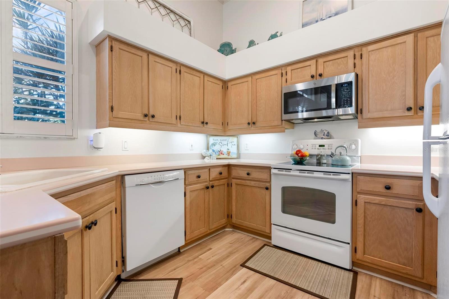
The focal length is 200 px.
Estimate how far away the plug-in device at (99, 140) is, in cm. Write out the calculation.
Endpoints: (98, 132), (98, 148)
Real size ~ 16.8 cm
Size in the image = 148 - 132 = 16 px
Depth = focal length * real size / size in the image = 200 * 16.8 / 16 = 210.0 cm
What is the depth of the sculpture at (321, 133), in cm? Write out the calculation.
Endpoints: (313, 134), (330, 134)
Real size ~ 21.3 cm
Size in the image = 330 - 313 = 17 px
Depth = focal length * real size / size in the image = 200 * 21.3 / 17 = 250.6 cm
